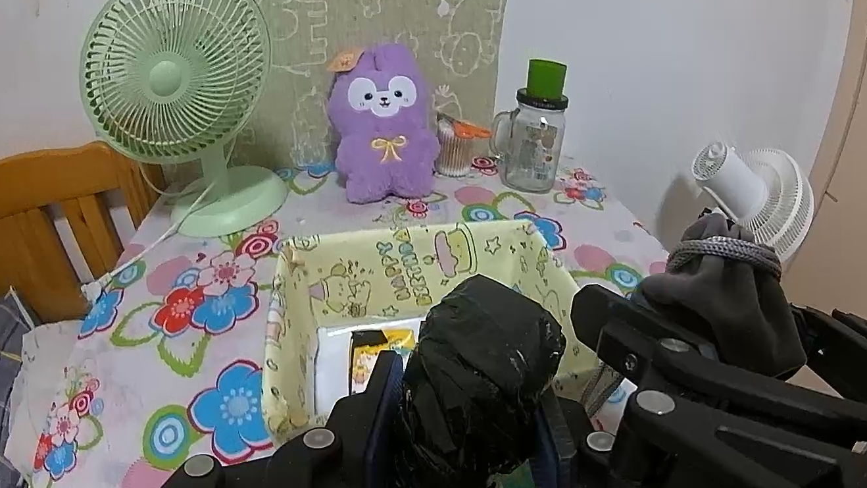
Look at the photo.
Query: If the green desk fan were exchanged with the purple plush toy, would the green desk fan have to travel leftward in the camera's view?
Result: No
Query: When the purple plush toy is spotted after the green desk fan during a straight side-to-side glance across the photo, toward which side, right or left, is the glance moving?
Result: Right
